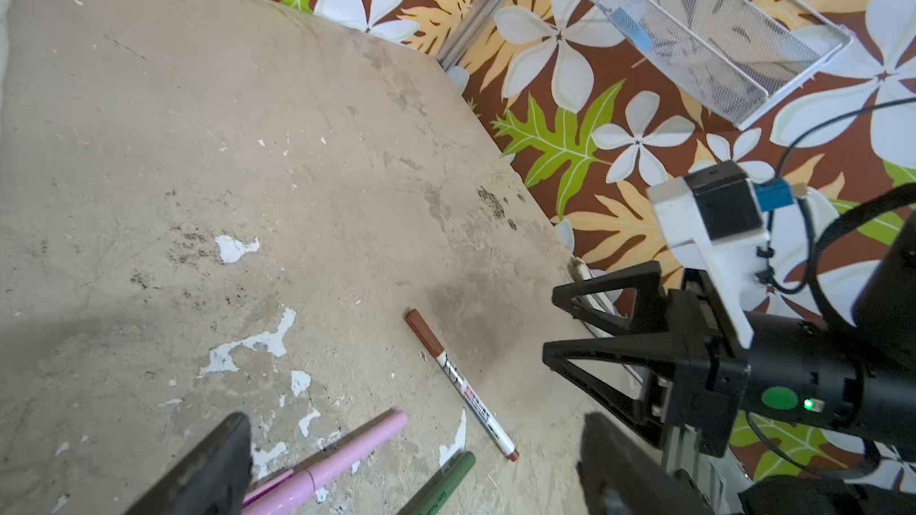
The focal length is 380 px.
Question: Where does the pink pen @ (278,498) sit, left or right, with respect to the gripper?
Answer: left

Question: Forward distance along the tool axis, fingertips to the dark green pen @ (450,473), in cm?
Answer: 10.2 cm

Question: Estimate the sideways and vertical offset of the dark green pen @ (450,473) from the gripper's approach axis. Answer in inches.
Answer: right: 1.0 in; down: 7.2 in

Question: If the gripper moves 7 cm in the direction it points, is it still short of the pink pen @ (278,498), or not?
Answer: nope

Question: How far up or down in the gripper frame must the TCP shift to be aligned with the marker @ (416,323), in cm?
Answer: down: 13.1 cm

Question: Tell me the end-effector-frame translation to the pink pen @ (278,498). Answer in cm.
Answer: left: 7.1 cm; down: 11.9 cm; forward: 5.1 cm

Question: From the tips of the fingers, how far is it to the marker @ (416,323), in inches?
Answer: 9.1 in

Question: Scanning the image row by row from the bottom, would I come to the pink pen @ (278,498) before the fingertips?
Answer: yep

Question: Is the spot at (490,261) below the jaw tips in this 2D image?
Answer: nope

